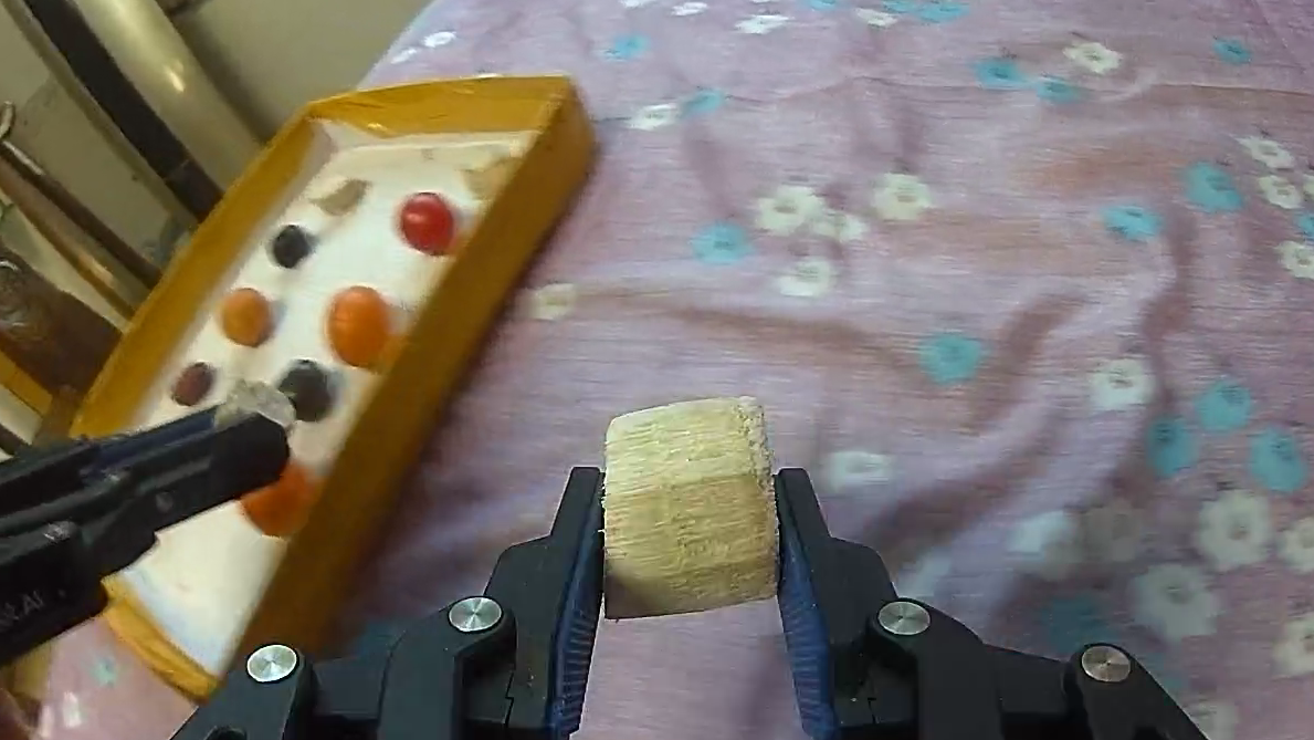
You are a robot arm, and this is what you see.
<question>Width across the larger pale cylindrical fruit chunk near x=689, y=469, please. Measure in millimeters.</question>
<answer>26 mm</answer>
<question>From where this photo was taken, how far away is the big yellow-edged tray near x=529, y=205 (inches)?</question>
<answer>11.2 in</answer>
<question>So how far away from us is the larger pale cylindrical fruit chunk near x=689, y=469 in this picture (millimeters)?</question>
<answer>101 mm</answer>
